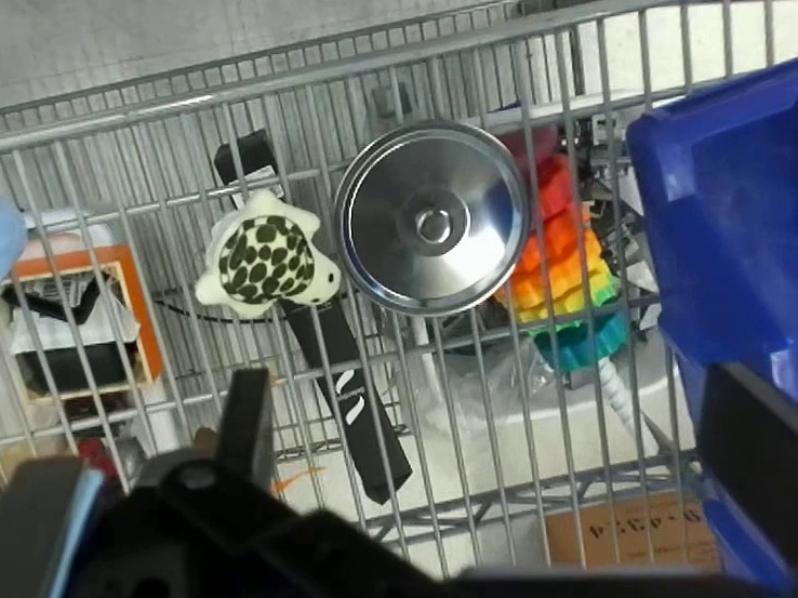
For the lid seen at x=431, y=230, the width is 92 millimeters.
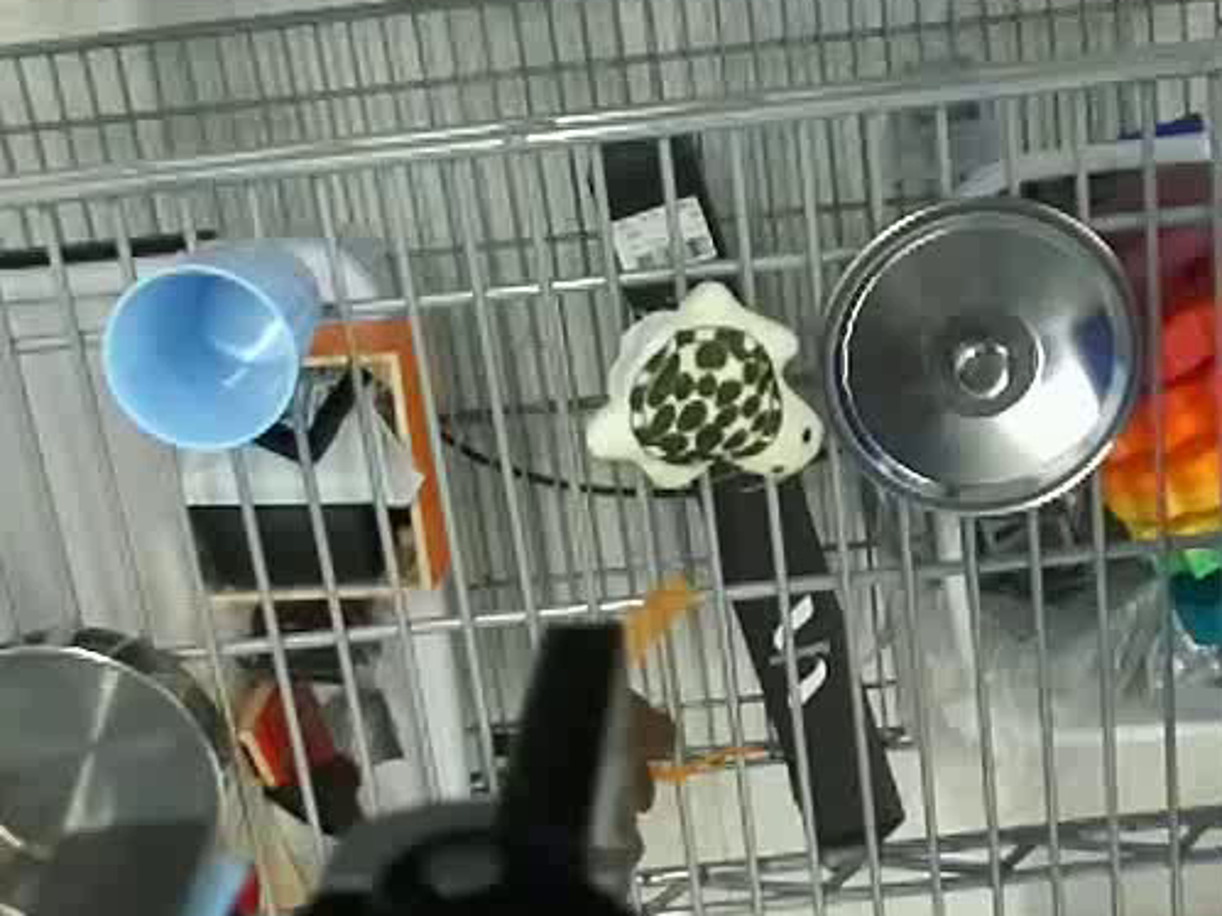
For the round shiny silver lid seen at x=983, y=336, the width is 93 millimeters.
